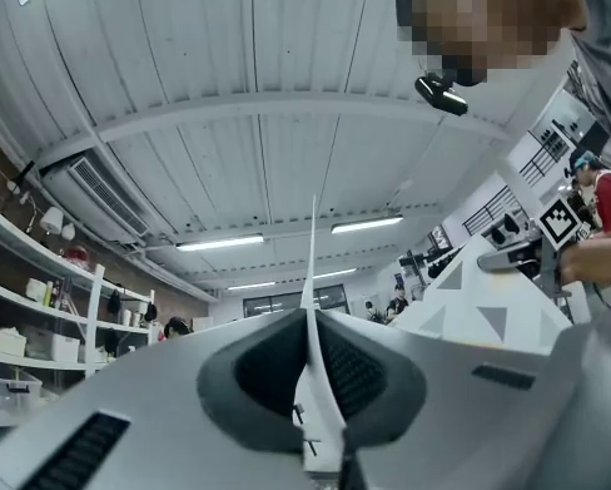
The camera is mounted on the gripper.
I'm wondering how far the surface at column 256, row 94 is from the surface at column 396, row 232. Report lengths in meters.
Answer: 4.12
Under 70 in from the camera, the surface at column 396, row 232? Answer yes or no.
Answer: No.
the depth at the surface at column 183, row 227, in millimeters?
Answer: 2527
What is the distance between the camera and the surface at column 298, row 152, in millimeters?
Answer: 1775
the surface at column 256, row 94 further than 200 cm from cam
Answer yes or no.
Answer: No.
